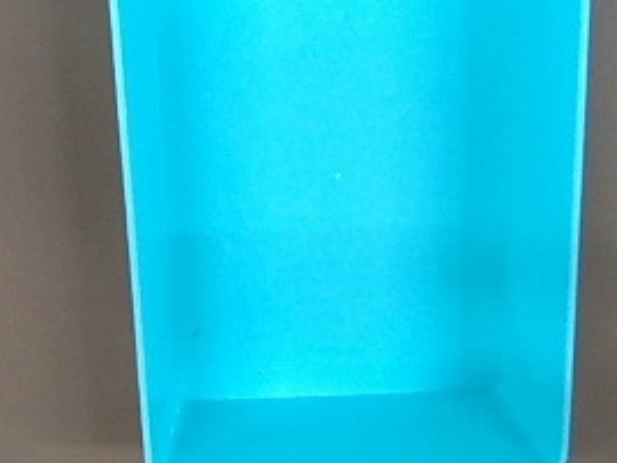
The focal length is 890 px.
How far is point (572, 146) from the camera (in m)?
0.467
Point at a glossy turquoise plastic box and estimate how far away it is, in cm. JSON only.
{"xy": [353, 72], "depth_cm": 55.5}
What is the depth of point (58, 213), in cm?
58.1
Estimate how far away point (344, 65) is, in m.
0.554
